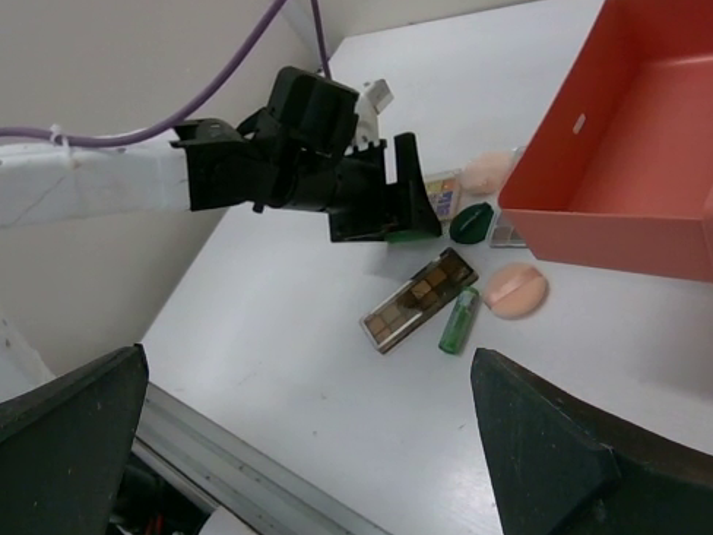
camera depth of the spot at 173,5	90.1 centimeters.
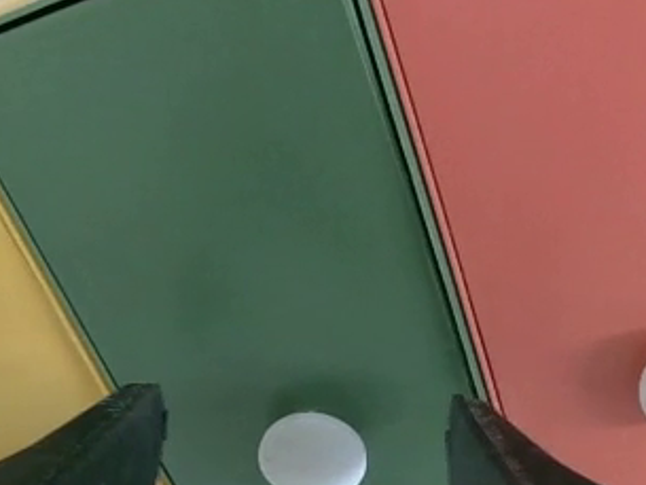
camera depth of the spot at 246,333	15.6 centimeters.
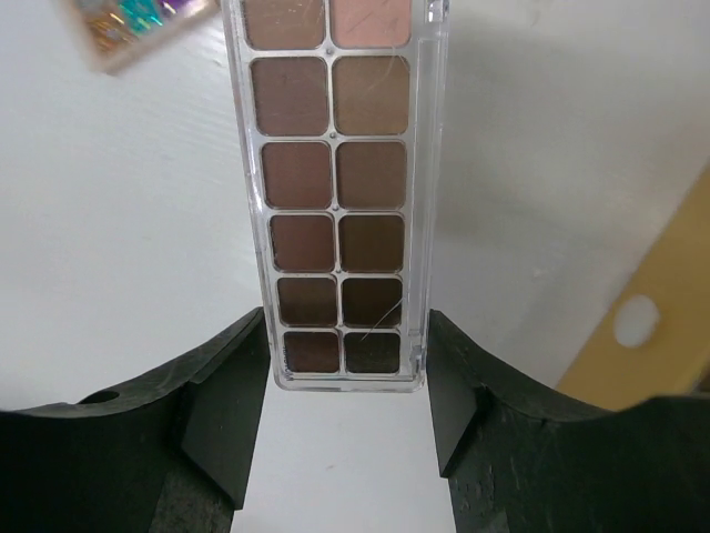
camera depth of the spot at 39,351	28.7 centimeters.
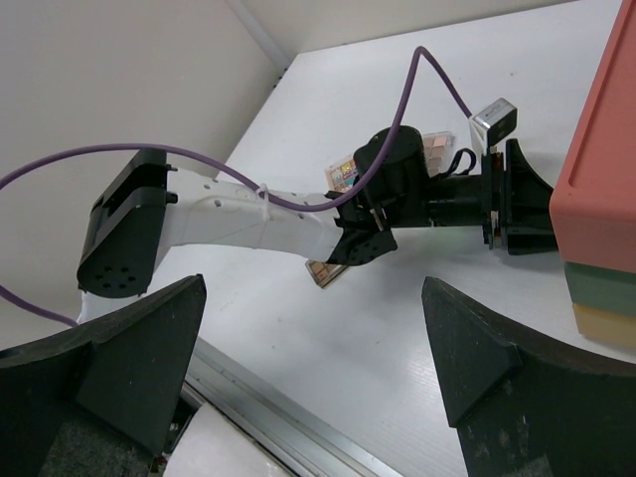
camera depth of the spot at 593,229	21.4 centimeters.
